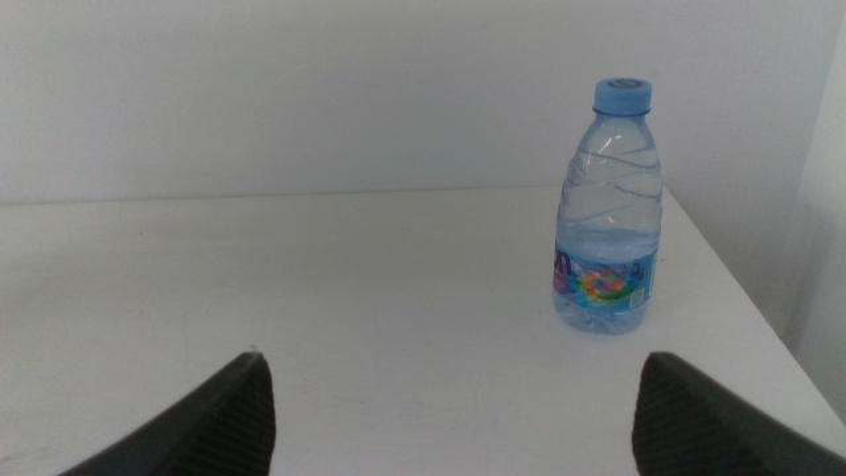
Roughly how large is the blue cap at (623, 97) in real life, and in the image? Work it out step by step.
Physical size ≈ 2.9 cm
Opposite edges: (595, 97), (649, 97)
Apparent size = 649 - 595 = 54 px
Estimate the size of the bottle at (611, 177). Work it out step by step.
Physical size ≈ 16.4 cm
Opposite edges: (599, 332), (620, 79)
Apparent size = sqrt((620 - 599)^2 + (332 - 79)^2) = 254 px
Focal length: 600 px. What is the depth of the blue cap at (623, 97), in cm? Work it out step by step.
Distance = focal length * physical size / apparent size = 600 * 2.9 / 54 = 32.2 cm
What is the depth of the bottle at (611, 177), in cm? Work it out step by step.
Distance = focal length * physical size / apparent size = 600 * 16.4 / 254 = 38.7 cm
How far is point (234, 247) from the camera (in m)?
0.548
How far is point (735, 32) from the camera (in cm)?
55.7
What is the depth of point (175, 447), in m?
0.080
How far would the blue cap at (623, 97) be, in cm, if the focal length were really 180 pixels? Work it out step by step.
Distance = focal length * physical size / apparent size = 180 * 2.9 / 54 = 9.7 cm
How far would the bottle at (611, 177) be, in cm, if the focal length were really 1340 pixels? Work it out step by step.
Distance = focal length * physical size / apparent size = 1340 * 16.4 / 254 = 86.5 cm
